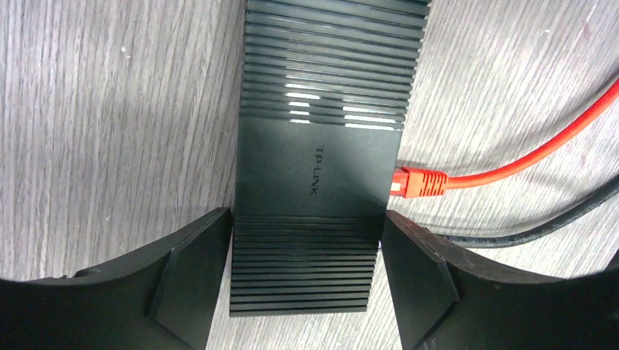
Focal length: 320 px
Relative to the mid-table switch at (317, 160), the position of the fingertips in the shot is lower.
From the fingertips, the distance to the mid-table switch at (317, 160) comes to 1.4 inches.
